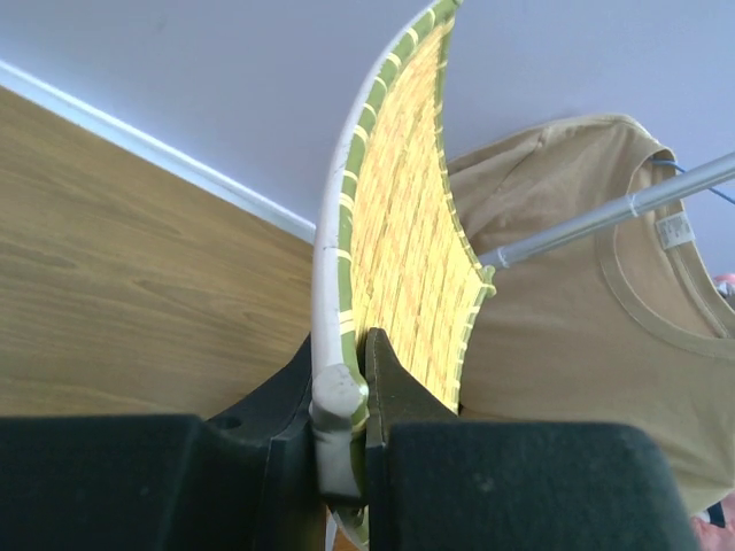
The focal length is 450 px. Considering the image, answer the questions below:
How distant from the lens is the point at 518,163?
0.539m

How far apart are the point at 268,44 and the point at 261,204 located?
224 millimetres

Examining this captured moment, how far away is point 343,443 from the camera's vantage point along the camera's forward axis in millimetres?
79

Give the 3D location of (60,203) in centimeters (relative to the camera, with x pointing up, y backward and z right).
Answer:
(7.0, -40.5, -28.2)

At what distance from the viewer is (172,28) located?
404mm

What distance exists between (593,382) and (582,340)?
4.9 centimetres

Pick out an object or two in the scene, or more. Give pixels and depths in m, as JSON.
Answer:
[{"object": "yellow woven mat", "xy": [402, 231], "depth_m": 0.201}, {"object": "tabletop", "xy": [128, 288], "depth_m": 0.424}, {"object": "tan shirt", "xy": [574, 346], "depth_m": 0.524}]

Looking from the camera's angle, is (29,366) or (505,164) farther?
(505,164)

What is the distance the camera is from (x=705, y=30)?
0.432 m

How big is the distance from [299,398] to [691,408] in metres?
0.489

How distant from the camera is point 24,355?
0.344 metres

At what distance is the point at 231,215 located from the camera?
553 millimetres

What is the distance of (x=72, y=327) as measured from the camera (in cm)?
37.6

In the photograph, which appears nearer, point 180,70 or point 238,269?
point 180,70

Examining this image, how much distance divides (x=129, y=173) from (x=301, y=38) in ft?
0.740

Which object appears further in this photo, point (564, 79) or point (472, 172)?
point (472, 172)

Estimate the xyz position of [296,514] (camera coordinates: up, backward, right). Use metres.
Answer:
(-0.034, -0.066, -0.011)

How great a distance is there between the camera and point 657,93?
1.625ft
